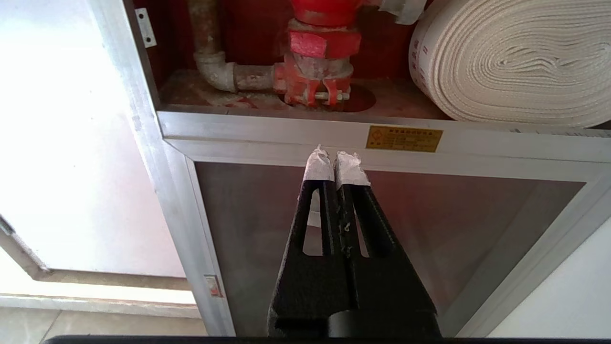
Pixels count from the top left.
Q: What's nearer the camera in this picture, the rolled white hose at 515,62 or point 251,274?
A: Between point 251,274 and the rolled white hose at 515,62, the nearer to the camera turns out to be the rolled white hose at 515,62.
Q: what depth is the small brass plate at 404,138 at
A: The small brass plate at 404,138 is at a depth of 38.9 centimeters.
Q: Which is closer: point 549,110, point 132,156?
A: Weighing point 549,110 against point 132,156 for camera distance, the nearer is point 549,110.
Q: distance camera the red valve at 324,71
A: From the viewpoint of this photo, the red valve at 324,71 is 38.9 centimeters away.
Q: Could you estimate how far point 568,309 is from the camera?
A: The distance between the camera and point 568,309 comes out to 54.3 centimeters.
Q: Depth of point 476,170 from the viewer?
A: In camera coordinates, point 476,170 has a depth of 41.8 centimeters.
